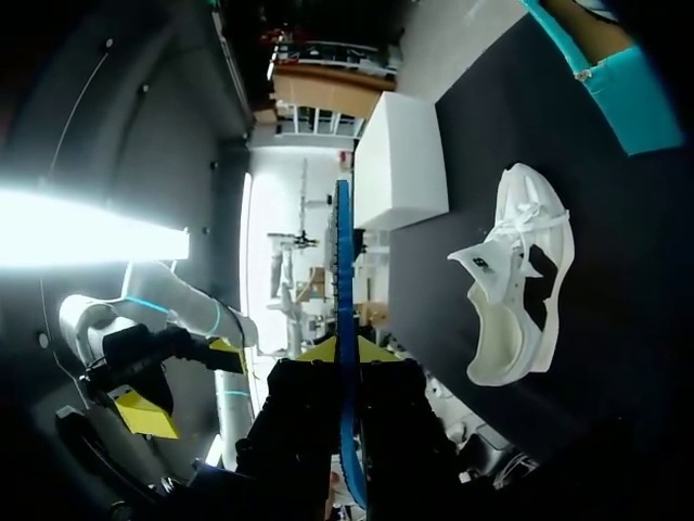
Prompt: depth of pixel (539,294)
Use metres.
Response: 0.19 meters

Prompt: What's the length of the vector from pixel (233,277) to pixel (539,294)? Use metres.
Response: 4.98 meters

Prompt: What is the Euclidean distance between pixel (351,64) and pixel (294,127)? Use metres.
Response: 2.46 meters

